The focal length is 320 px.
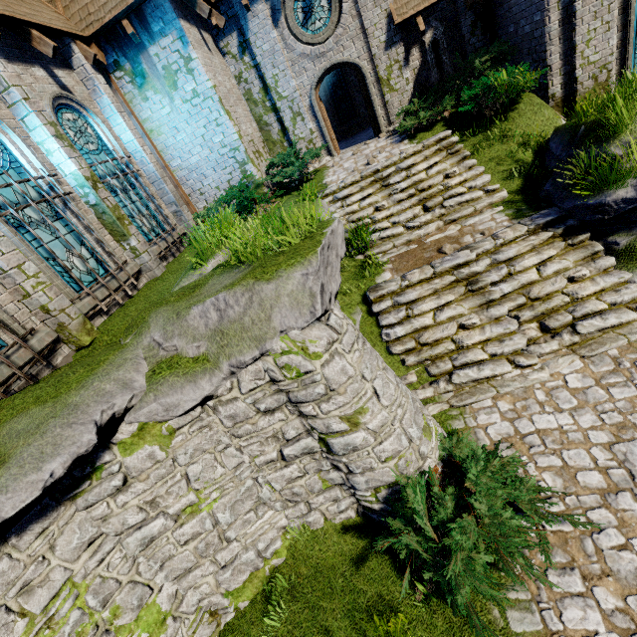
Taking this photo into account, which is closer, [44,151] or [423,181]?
[44,151]

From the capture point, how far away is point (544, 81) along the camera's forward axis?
28.5ft

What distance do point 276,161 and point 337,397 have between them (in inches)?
381

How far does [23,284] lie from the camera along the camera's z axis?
5484 mm

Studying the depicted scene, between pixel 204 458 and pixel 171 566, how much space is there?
1.67m

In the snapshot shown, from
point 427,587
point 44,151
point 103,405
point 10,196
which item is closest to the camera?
point 103,405

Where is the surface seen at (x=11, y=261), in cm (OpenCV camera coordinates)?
(-521, -97, 540)

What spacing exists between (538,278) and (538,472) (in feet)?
13.0

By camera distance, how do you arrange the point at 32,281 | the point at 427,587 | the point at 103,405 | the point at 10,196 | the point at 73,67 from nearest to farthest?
the point at 103,405
the point at 427,587
the point at 32,281
the point at 10,196
the point at 73,67

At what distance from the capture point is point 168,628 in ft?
14.9

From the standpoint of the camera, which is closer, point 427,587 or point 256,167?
point 427,587

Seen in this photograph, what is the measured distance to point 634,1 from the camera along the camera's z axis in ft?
26.7

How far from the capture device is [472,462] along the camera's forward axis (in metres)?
4.50

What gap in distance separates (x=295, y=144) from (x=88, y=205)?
731cm

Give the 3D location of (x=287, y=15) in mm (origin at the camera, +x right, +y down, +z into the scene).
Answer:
(-1077, -10415, 10945)

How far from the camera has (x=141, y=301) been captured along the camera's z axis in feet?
23.8

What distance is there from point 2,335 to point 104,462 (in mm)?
3220

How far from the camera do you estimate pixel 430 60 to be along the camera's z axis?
37.0ft

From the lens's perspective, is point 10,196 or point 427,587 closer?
point 427,587

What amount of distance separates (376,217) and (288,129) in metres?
6.32

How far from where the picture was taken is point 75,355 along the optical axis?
20.5 ft

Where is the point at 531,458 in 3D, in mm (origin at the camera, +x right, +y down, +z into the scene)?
(3480, 2279, 5191)

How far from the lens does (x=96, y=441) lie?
362cm
